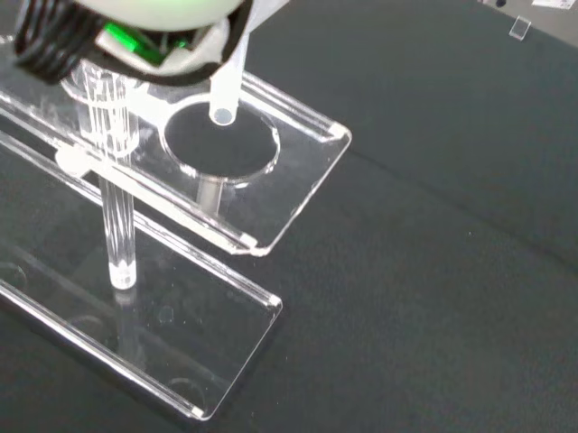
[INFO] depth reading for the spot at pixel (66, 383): 13.1 inches
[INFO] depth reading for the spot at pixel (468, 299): 16.8 inches
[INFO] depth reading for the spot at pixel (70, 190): 16.1 inches
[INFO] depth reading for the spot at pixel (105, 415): 12.9 inches
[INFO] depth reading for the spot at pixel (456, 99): 22.3 inches
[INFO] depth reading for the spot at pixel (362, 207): 18.1 inches
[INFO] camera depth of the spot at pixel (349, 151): 19.4 inches
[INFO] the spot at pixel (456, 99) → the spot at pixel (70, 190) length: 14.9 inches
